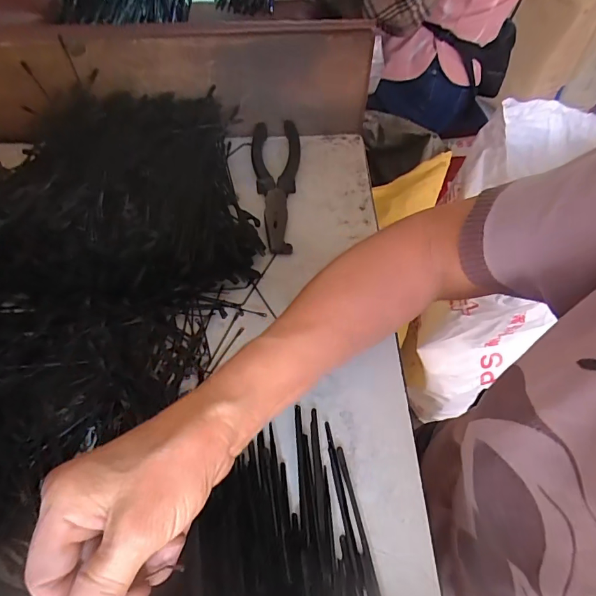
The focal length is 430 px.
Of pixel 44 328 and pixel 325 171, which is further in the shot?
pixel 325 171

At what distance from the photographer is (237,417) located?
213 mm

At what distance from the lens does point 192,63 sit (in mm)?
447

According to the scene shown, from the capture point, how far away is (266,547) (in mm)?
255

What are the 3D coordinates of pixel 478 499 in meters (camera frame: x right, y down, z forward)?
(0.100, 0.112, 0.238)

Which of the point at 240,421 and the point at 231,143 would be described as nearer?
the point at 240,421

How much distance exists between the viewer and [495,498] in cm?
22.4

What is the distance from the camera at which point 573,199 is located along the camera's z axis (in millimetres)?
217

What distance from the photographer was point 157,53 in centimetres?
43.6

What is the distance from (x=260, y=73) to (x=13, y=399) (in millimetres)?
387

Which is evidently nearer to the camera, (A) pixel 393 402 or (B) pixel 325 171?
(A) pixel 393 402

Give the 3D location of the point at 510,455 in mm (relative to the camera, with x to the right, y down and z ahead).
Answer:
(107, 79, 216)

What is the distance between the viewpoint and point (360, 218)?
43.1cm

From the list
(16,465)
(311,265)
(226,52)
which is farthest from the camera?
(226,52)

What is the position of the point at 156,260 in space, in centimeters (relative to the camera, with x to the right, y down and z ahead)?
(-11.7, -3.1, 35.3)

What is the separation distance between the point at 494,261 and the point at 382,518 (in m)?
0.175

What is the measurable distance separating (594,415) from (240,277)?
271 millimetres

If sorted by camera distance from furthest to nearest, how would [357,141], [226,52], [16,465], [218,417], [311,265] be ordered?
1. [357,141]
2. [226,52]
3. [311,265]
4. [16,465]
5. [218,417]

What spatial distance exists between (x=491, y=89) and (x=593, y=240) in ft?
2.882

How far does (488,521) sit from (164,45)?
0.485 meters

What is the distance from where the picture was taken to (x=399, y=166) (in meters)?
0.718

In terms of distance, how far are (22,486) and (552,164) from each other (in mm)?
924

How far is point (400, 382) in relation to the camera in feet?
1.063
